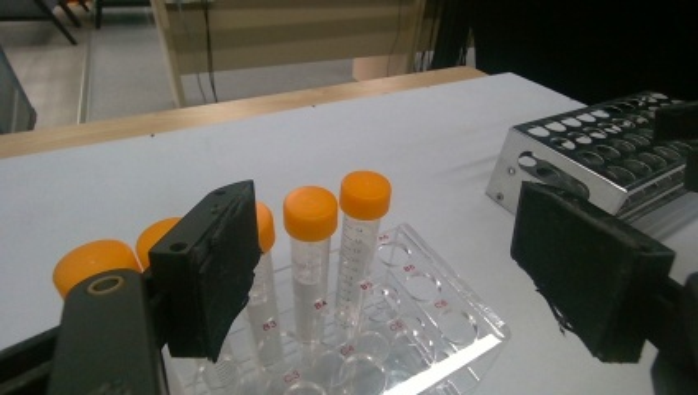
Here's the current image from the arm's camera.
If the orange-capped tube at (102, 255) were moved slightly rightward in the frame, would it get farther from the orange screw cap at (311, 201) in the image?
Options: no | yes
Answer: no
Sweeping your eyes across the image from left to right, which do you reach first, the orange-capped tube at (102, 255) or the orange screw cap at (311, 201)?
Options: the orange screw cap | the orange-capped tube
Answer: the orange-capped tube
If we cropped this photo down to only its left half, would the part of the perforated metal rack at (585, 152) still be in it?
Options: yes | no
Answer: no
